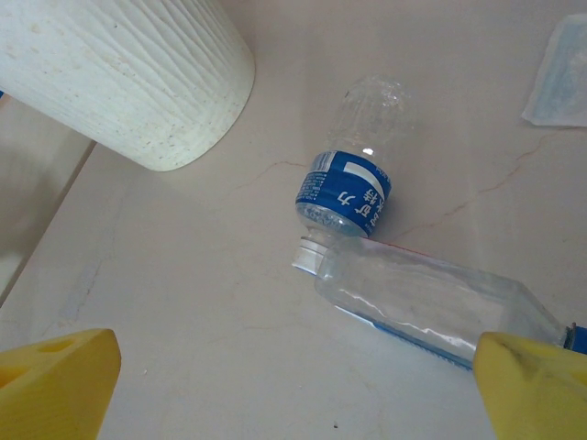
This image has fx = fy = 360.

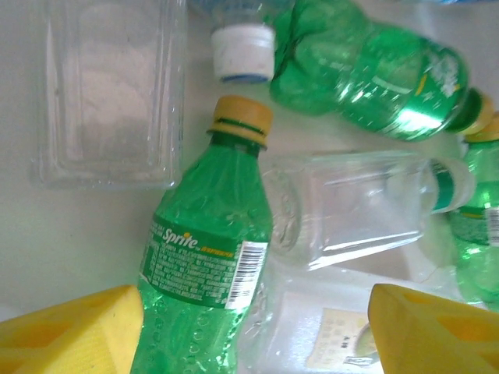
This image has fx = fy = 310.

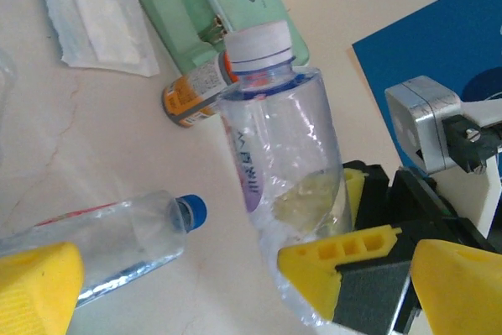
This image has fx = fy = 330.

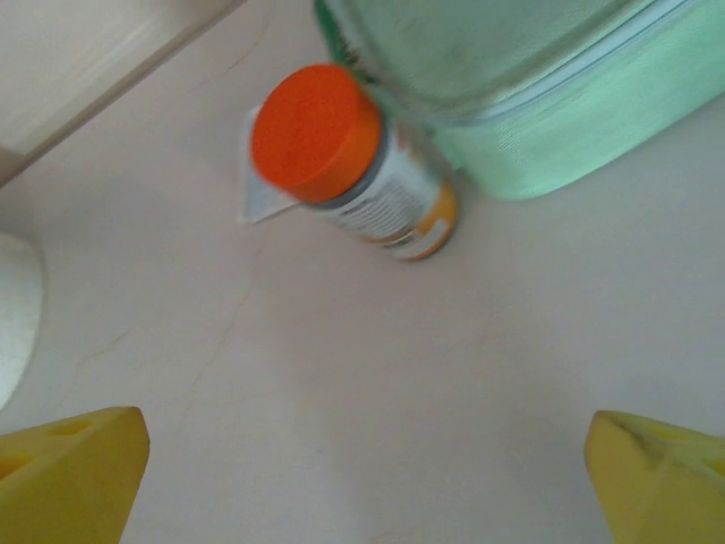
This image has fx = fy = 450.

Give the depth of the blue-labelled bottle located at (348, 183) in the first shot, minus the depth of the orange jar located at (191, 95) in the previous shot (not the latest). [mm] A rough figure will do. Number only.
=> -81
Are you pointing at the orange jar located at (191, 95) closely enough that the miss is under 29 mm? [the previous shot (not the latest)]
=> No
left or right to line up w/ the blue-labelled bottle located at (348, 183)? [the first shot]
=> right
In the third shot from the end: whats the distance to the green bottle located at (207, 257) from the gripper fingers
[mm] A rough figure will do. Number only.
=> 42
